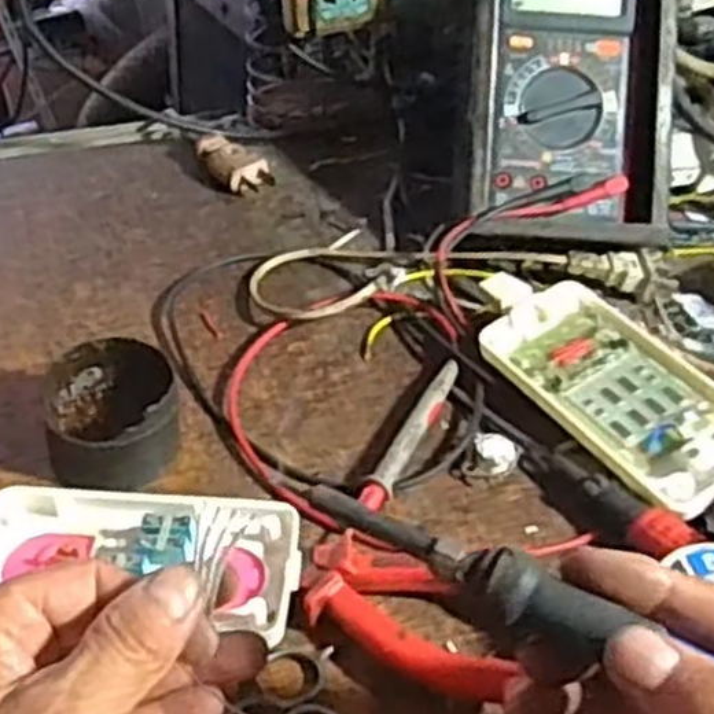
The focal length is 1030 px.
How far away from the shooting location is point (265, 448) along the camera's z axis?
1.501 feet

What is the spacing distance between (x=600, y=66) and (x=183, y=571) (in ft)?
1.26

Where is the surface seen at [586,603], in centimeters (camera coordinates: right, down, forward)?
(6.2, 6.7, 29.9)

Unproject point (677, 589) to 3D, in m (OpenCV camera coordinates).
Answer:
(0.086, 0.062, 0.300)

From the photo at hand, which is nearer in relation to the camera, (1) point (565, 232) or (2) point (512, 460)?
(2) point (512, 460)

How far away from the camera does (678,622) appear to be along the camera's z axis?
0.30 meters

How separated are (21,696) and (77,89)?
1.85 metres

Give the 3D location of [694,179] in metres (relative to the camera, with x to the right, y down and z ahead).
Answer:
(0.198, -0.108, 0.639)

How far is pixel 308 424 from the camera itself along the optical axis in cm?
47.7

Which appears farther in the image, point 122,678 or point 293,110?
point 293,110

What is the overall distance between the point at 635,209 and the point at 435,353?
5.81 inches

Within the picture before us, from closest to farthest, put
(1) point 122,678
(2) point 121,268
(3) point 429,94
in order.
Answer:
(1) point 122,678 → (2) point 121,268 → (3) point 429,94

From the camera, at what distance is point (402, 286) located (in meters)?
0.56

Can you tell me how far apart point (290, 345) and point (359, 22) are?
0.694ft

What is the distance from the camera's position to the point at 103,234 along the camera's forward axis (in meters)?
0.58

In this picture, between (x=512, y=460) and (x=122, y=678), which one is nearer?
(x=122, y=678)

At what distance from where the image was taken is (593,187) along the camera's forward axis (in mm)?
566

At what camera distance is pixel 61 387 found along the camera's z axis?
447mm

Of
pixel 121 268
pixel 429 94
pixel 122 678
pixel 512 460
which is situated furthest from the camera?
pixel 429 94

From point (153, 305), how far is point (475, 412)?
0.17m

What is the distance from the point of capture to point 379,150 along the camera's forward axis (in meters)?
0.65

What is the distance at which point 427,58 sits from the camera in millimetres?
659

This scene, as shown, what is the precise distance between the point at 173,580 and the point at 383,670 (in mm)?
105
